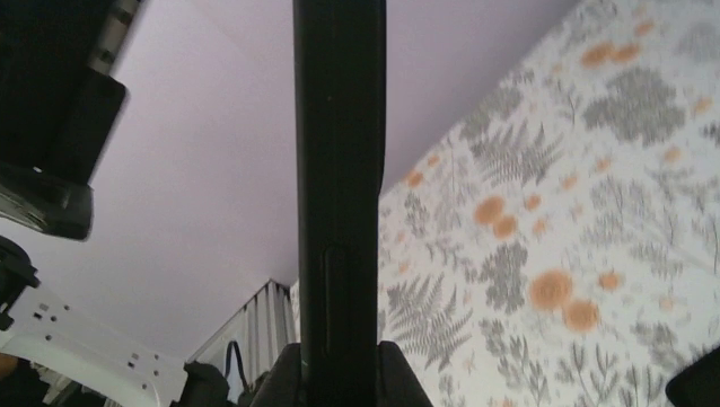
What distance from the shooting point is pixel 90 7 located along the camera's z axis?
20.2 cm

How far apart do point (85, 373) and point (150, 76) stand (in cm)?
41.2

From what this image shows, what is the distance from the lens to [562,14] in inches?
30.07

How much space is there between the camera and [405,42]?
28.88 inches

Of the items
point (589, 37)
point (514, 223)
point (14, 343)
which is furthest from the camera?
point (589, 37)

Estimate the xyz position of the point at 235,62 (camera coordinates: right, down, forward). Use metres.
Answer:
(-0.182, -0.205, 0.696)

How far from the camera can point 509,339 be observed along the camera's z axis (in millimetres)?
455

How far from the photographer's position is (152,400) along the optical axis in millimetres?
501

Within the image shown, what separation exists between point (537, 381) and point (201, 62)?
585 mm

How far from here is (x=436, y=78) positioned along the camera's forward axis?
76.9cm

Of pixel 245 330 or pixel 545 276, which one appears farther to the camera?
pixel 245 330

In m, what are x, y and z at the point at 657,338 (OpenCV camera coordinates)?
(0.219, 0.100, 0.366)

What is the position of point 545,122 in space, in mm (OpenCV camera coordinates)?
(227, -100, 604)

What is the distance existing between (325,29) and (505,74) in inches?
31.03

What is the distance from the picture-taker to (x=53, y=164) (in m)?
0.20

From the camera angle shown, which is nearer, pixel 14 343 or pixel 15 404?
pixel 14 343

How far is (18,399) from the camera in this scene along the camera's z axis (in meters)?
3.14

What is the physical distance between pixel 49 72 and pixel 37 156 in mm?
36

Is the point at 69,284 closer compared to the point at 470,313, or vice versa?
the point at 470,313

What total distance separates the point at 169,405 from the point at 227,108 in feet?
1.37

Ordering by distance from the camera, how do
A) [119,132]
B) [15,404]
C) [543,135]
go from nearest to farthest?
[543,135]
[119,132]
[15,404]

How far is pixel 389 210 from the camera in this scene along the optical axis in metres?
0.74

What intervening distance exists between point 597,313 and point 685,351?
2.76 inches
